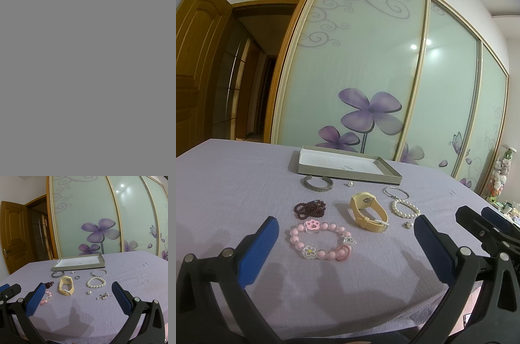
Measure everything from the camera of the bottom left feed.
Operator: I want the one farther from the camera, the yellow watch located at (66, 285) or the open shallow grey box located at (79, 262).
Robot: open shallow grey box
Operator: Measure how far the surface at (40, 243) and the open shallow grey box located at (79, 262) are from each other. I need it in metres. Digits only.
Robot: 2.256
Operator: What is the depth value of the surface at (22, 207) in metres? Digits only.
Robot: 1.131
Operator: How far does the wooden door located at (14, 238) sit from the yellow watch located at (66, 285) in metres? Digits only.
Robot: 1.577
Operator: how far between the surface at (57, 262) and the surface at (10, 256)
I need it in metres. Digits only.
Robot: 1.209
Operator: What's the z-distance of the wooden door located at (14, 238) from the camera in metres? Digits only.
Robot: 1.063
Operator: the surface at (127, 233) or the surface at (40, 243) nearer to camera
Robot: surface at (127, 233)
